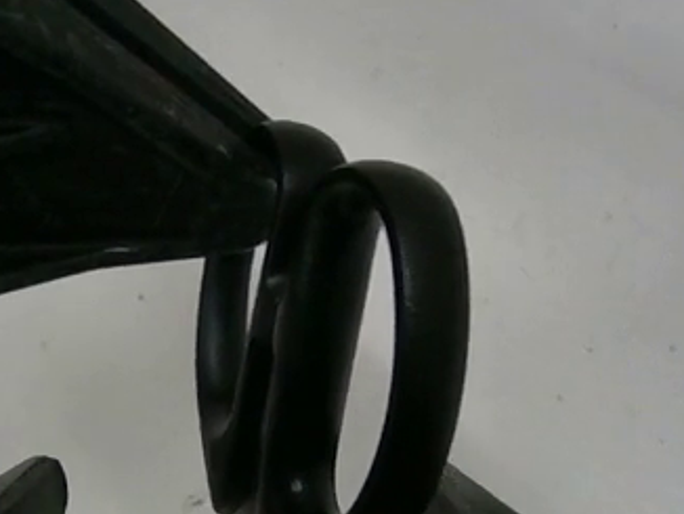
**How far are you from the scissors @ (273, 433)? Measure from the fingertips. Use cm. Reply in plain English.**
The scissors @ (273, 433) lies roughly 4.2 cm from the fingertips.

